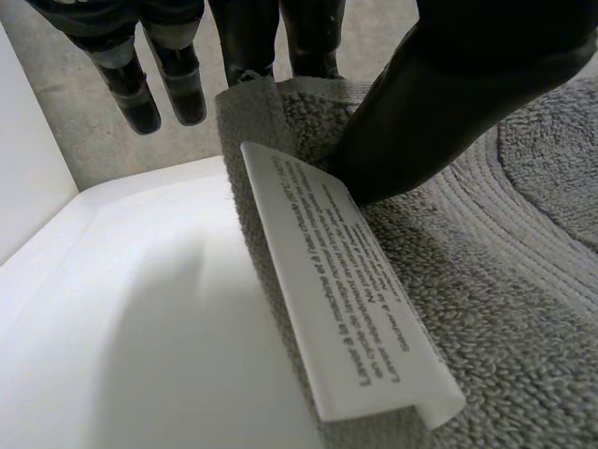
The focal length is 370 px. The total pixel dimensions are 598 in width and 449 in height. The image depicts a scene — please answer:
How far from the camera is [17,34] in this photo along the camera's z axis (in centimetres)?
45.9

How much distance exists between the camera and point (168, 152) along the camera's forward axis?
21.93 inches

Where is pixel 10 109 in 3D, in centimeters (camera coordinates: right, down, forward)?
(-33.0, -13.4, 41.5)

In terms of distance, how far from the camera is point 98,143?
0.53 metres

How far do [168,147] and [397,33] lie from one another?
39.1cm

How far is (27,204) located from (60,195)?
0.261 ft

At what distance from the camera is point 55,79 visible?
488mm

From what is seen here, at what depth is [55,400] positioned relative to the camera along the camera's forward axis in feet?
0.58

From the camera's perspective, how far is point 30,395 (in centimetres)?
18.3

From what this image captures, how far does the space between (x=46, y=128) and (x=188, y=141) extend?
7.25 inches

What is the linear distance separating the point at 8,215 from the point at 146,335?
266 millimetres

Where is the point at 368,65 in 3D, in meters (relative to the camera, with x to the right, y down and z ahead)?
(0.107, -0.252, 0.568)

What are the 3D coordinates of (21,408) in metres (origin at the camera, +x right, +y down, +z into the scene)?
(-0.135, 0.088, 0.177)

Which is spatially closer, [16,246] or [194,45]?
[16,246]

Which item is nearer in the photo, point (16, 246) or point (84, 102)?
point (16, 246)

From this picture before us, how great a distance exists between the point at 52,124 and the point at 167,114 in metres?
0.16

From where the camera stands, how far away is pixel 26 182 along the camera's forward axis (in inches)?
16.05

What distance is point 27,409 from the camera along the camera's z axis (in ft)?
0.58

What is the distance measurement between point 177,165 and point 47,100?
187 mm

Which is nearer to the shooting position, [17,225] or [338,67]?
[17,225]

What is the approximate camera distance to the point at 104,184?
529 mm
